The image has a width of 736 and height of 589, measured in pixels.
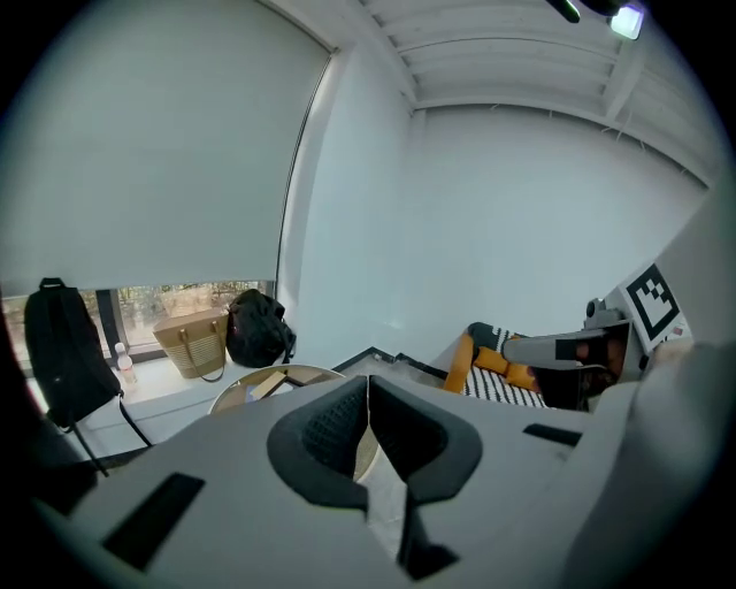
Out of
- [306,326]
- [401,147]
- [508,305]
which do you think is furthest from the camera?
[401,147]

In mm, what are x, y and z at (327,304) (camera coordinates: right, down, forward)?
(-277, 88, 1180)

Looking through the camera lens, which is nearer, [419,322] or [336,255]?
[336,255]

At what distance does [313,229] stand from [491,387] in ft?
5.027

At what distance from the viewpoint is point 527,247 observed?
119.3 centimetres

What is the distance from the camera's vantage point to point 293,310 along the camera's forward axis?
1.000m

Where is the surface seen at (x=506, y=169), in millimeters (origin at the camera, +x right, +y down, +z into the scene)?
(1312, -1151, 1181)

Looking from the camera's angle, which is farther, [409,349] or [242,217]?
[409,349]

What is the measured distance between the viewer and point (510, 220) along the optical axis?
124.4 cm

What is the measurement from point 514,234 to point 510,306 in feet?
2.136

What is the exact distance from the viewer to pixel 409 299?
180.1 centimetres

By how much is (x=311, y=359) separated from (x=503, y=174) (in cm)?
231.1

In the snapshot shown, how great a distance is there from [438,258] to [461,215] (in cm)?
46.8

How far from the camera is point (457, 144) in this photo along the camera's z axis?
1.367 metres

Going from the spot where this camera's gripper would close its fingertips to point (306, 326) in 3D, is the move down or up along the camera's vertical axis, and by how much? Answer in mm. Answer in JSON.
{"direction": "down", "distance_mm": 168}

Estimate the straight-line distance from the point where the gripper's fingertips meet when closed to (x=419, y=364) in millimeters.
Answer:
1933

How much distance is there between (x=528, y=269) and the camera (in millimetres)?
1203

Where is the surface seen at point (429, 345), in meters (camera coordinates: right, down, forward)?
(0.654, 0.573, 1.737)

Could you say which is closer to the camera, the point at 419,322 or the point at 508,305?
the point at 508,305

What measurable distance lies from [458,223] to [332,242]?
119.8 centimetres

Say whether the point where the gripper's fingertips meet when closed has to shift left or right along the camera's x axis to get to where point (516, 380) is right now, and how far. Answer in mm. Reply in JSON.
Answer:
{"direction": "right", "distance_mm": 1055}

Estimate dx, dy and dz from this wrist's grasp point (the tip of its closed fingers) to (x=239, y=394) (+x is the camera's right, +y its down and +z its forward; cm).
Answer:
(-52.8, 36.6, 44.7)

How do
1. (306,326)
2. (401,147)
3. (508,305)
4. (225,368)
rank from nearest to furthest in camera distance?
(225,368)
(306,326)
(508,305)
(401,147)

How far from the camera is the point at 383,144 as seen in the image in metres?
1.217

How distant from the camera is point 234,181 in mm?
676

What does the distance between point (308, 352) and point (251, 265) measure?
67.8cm

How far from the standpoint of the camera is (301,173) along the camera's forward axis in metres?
0.892
